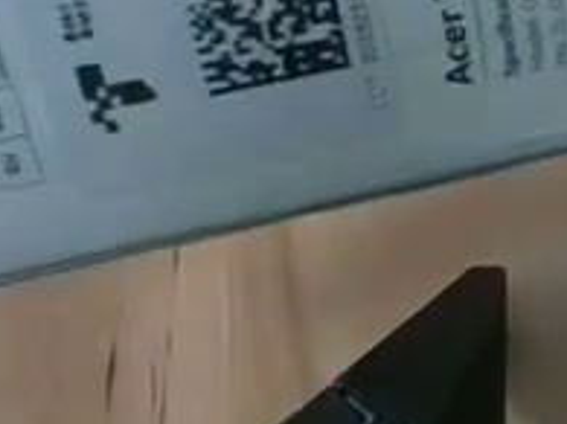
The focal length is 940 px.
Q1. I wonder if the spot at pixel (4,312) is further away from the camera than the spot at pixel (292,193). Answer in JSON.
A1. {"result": true}

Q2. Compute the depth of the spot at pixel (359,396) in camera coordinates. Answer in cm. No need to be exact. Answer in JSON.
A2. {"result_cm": 7}

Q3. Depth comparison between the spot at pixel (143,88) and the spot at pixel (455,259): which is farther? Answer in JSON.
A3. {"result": "spot at pixel (455,259)"}

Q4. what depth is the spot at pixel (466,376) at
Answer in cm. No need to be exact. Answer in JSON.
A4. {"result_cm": 8}

